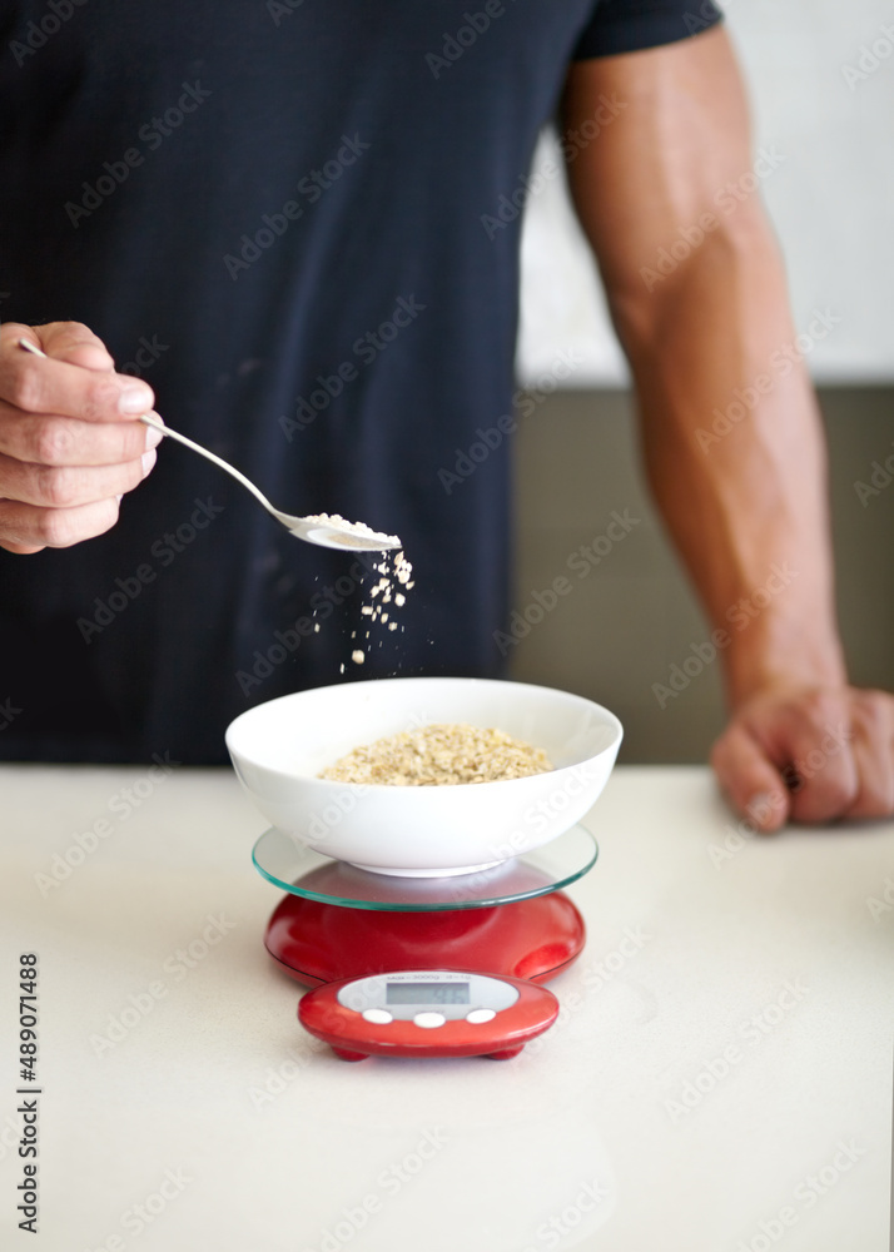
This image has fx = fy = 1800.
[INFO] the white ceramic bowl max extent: 6 inches
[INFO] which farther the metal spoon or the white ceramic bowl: the metal spoon
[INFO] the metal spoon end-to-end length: 8 inches
